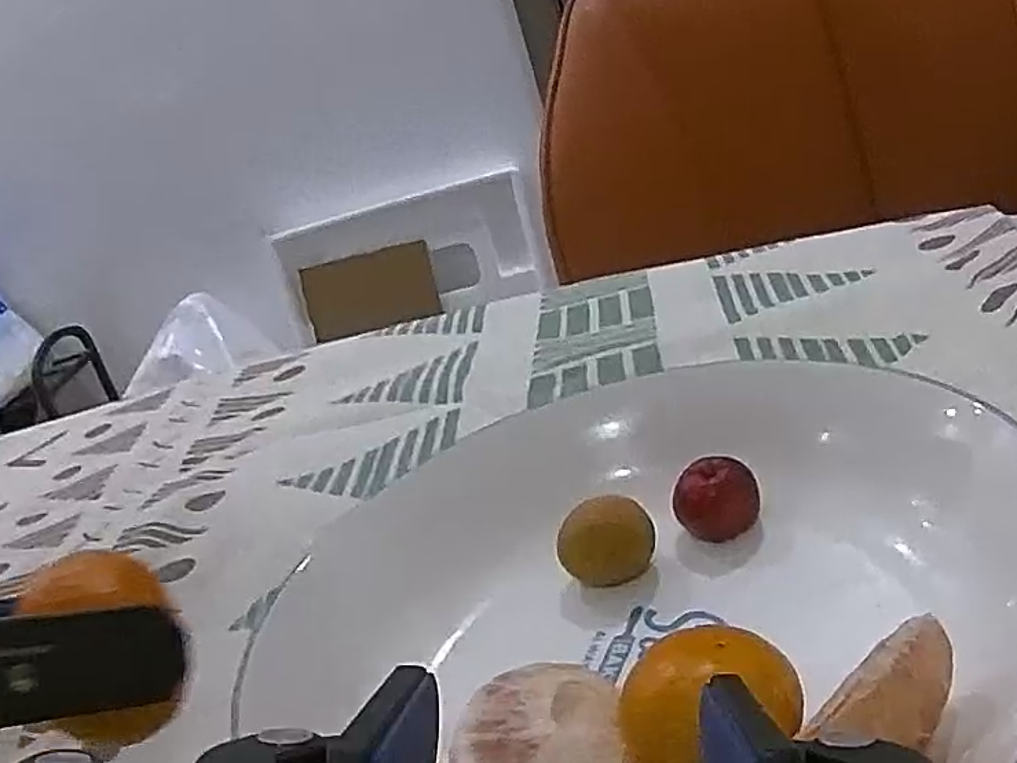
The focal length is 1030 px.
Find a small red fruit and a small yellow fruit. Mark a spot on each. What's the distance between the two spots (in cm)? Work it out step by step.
Small red fruit: at (713, 497), depth: about 29.3 cm
Small yellow fruit: at (606, 540), depth: about 28.9 cm
Difference across the image: about 3.3 cm
Depth difference = 29.3 - 28.9 = 0.4 cm
Distance = sqrt(difference across the image^2 + depth difference^2) = sqrt(3.3^2 + 0.4^2) = 3.3 cm
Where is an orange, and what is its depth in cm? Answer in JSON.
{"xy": [659, 703], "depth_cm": 21.1}
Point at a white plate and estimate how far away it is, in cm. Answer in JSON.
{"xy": [904, 497], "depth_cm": 27.1}
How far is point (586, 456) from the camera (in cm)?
32.2
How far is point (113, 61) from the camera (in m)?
1.674
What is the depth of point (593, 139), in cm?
68.1
